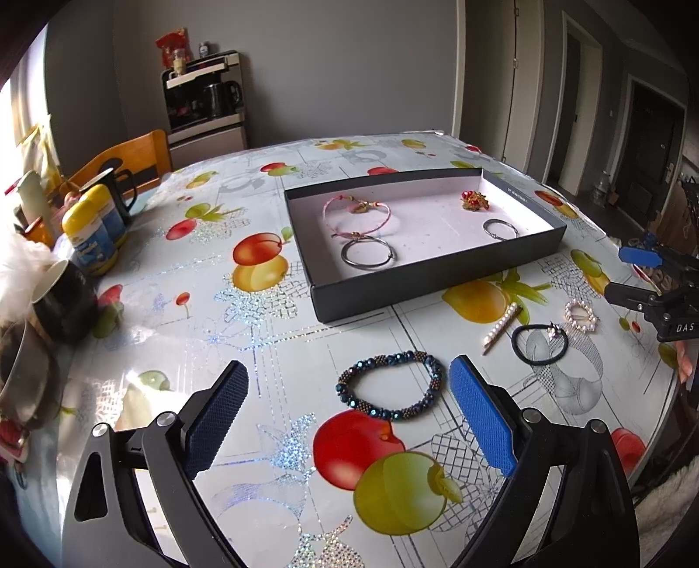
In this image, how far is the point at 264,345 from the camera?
0.193m

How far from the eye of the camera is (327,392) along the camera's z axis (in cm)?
16.6

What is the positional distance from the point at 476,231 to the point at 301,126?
1.325 meters

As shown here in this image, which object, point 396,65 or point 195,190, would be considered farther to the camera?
point 396,65

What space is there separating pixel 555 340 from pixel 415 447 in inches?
5.98

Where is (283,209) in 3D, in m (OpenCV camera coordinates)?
(-0.089, -0.107, 0.343)

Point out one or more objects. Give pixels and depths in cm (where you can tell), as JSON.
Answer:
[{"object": "wooden chair", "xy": [127, 162]}, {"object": "pearl bar clip", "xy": [502, 322], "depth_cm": 19.2}, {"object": "black hair tie", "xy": [539, 344]}, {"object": "black tray", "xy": [437, 279], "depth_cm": 21.3}, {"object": "round pearl clip", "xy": [580, 316], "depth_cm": 19.1}, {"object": "pink cord bracelet", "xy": [357, 214]}]

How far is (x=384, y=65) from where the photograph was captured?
3.616 feet

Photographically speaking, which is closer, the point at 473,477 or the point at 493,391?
the point at 493,391

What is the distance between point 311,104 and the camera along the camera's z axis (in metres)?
1.179

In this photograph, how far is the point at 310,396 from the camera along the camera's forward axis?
16.4cm

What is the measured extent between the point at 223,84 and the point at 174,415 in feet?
4.466

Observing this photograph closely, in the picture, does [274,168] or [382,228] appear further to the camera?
[274,168]

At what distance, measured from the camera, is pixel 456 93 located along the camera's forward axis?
4.232ft

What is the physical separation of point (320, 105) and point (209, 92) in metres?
0.599

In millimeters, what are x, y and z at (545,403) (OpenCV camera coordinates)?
(140, 82, 142)

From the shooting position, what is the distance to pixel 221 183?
43.8 cm

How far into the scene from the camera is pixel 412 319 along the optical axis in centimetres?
20.5
